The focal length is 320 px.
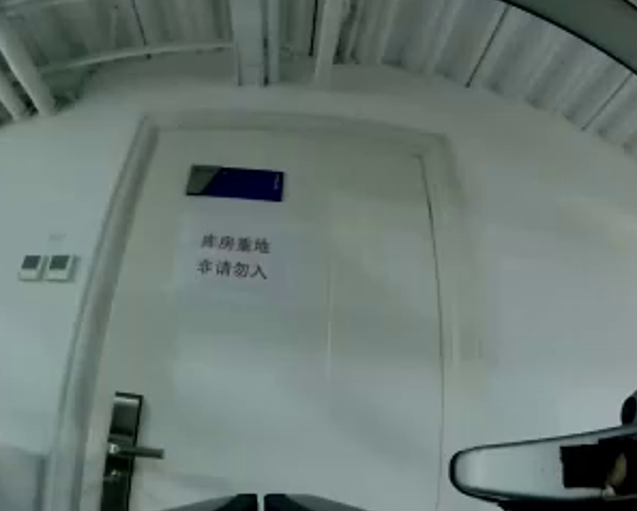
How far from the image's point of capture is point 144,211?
0.86 metres

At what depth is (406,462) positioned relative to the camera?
0.67 meters

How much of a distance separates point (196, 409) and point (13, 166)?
1187 millimetres

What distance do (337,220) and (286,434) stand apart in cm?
59.6

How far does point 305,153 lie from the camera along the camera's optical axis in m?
1.06

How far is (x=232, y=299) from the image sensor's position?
30.69 inches

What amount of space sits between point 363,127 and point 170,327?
92.3 cm

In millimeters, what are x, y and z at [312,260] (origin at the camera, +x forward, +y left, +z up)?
(874, 16, -13)

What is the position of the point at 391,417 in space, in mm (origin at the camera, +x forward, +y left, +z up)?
(717, -187, -377)

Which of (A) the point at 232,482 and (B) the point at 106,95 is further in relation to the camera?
(B) the point at 106,95

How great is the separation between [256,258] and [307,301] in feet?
0.58

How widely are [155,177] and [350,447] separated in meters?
0.94

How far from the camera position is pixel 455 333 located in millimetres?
854

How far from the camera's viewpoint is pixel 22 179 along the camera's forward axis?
0.91 metres

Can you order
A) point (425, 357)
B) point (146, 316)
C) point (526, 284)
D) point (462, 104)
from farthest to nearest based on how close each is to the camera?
point (462, 104)
point (526, 284)
point (425, 357)
point (146, 316)

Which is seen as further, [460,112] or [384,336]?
[460,112]

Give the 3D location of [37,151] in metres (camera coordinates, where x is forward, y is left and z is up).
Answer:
(0.982, 1.038, 0.469)

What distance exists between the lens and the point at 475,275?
0.95m

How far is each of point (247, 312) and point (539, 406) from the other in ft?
2.81

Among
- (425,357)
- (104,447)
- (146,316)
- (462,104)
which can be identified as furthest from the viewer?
(462,104)

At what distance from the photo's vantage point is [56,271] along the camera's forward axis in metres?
0.76

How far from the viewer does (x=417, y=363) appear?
796 millimetres

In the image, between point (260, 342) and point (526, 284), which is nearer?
point (260, 342)
